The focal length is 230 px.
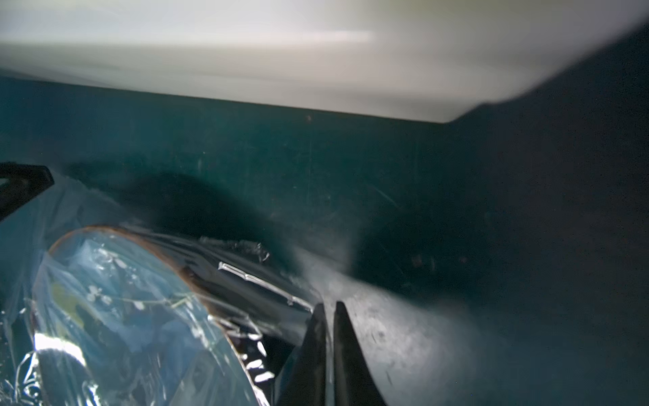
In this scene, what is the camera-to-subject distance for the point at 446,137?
3.61 inches

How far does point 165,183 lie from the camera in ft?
0.492

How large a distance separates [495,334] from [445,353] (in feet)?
0.071

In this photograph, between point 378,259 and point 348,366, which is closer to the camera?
point 348,366

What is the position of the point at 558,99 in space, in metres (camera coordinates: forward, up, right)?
(0.079, 0.031, 0.082)

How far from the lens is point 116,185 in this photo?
0.168m

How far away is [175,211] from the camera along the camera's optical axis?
0.149 metres

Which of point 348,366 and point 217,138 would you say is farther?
point 217,138

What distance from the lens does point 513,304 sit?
90mm

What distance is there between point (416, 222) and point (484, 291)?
0.119 ft

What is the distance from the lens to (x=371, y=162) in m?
0.103

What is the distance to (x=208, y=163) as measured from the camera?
5.34 inches

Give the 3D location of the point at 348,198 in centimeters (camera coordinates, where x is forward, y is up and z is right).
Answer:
(10.8, 0.0, 1.2)

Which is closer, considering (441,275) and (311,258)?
(441,275)

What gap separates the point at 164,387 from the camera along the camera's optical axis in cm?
11.3

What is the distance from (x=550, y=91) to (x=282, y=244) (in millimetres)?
125

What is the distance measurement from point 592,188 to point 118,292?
0.210m

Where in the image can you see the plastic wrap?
[242, 281]
